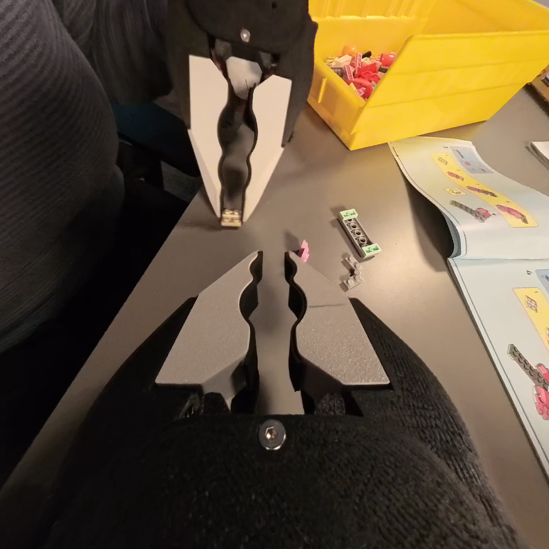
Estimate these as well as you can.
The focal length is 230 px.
Camera-wise, the point at (163,258) or the point at (348,69), which is closer?
The point at (163,258).
the depth at the point at (244,8)?
Approximately 137 millimetres.
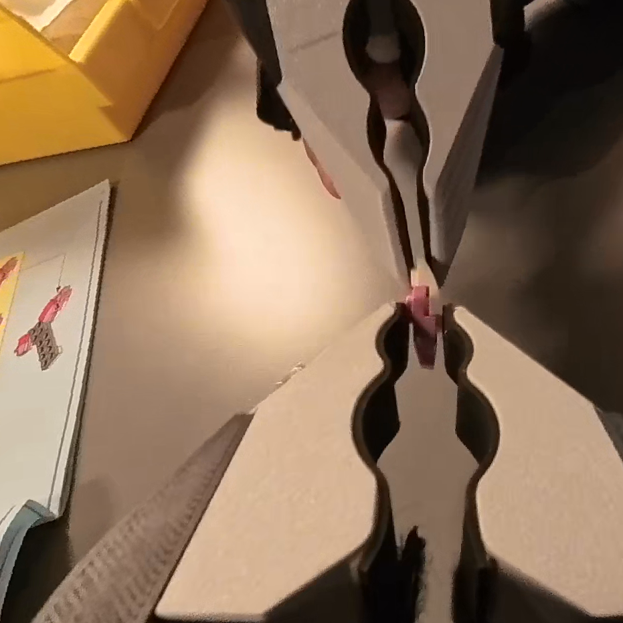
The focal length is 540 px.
Camera-wise, the point at (111,151) or the point at (79,365), which is closer?
The point at (79,365).
the depth at the point at (141,202)?
Approximately 324 millimetres.
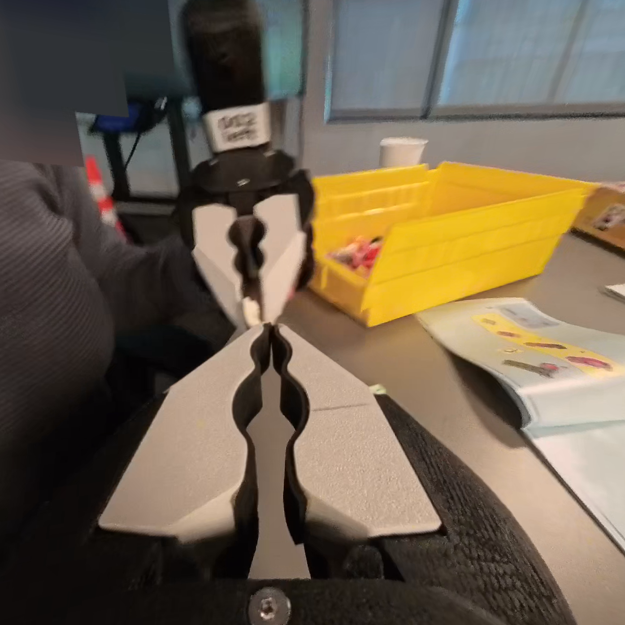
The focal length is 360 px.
Camera-wise, the point at (605,34) or the point at (300,361), which is closer?
The point at (300,361).
the depth at the point at (426,103)?
Approximately 2852 millimetres.
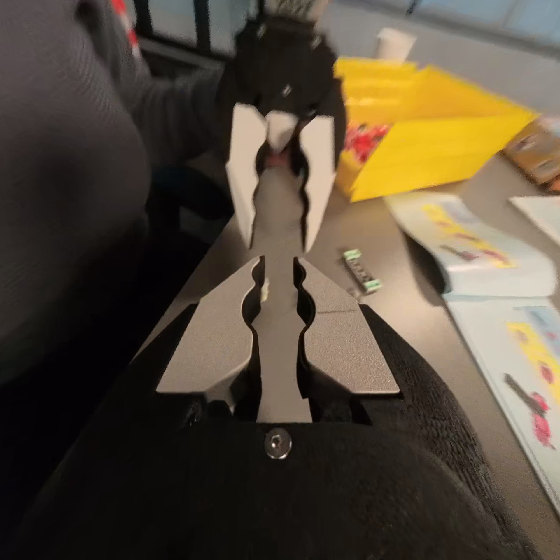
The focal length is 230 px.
Camera-wise, the point at (479,142) or the point at (327,136), which is closer?
The point at (327,136).
the depth at the point at (93,226)?
Approximately 207 millimetres.
